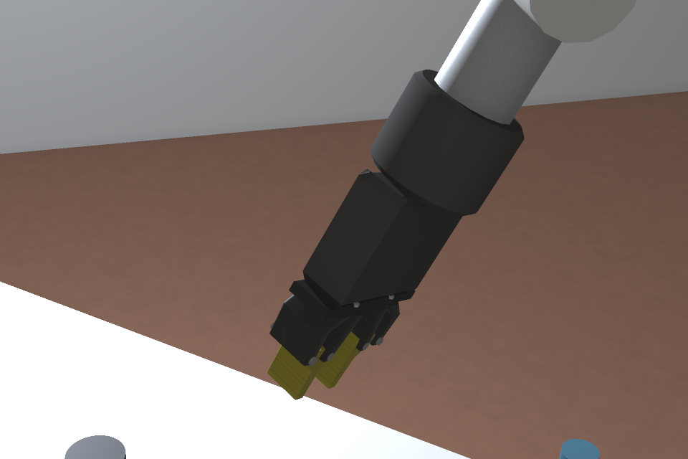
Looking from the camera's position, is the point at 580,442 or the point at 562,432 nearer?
the point at 580,442

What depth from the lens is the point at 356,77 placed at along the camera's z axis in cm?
392.5

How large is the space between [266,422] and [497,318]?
1.87m

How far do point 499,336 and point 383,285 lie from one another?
90.58 inches

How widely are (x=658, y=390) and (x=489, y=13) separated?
7.534ft

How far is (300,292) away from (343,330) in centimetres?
3.4

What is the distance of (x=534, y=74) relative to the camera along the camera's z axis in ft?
1.49

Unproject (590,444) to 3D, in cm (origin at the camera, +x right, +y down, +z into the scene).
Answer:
(19.7, 17.1, 81.8)

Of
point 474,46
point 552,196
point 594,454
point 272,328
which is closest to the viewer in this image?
point 474,46

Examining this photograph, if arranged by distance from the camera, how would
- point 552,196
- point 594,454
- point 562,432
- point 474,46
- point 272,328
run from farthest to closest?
point 552,196 > point 562,432 > point 594,454 > point 272,328 > point 474,46

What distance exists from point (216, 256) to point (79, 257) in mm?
402

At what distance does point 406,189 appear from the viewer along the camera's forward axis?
18.24 inches

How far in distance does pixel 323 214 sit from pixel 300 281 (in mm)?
2839

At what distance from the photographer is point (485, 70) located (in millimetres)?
449

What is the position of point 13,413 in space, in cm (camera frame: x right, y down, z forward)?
(-32.8, 18.3, 102.3)

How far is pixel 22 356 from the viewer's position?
1.11 metres

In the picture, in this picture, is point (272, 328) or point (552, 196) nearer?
point (272, 328)

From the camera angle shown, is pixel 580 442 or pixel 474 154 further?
pixel 580 442

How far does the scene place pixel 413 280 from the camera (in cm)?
52.5

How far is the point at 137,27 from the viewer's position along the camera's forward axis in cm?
356.8

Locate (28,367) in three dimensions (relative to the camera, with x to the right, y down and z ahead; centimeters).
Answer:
(-33.5, 14.6, 109.0)

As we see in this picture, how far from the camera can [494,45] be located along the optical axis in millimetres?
445

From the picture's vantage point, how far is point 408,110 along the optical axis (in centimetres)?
46.1
